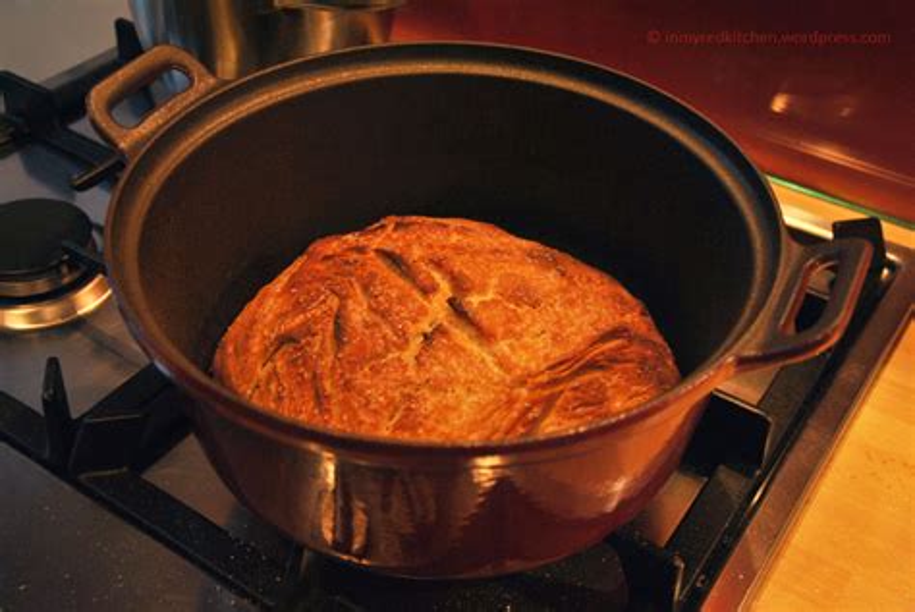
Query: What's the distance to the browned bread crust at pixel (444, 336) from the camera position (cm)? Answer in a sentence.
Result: Looking through the camera, the browned bread crust at pixel (444, 336) is about 55.8 cm away.
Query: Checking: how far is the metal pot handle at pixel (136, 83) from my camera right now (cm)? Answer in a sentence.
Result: The camera is separated from the metal pot handle at pixel (136, 83) by 57.6 cm.
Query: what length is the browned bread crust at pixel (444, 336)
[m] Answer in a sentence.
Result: The real-world length of the browned bread crust at pixel (444, 336) comes to approximately 0.177 m.
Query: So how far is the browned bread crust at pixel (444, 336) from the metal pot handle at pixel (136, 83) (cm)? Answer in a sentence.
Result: A straight line from the browned bread crust at pixel (444, 336) to the metal pot handle at pixel (136, 83) would be 16.4 cm long.
